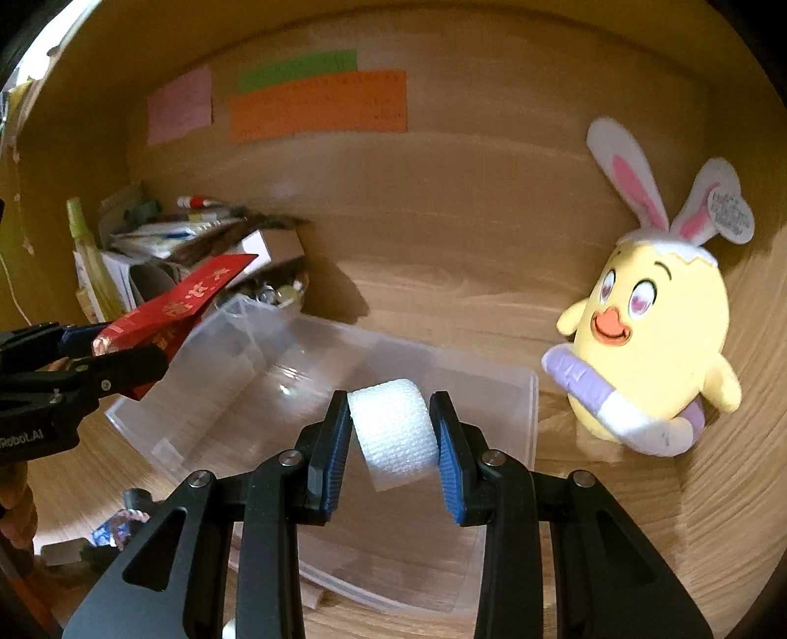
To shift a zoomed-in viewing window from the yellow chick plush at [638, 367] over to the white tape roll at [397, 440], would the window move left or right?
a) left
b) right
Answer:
a
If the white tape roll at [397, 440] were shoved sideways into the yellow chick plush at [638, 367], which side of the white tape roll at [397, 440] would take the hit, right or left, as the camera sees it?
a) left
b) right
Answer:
b
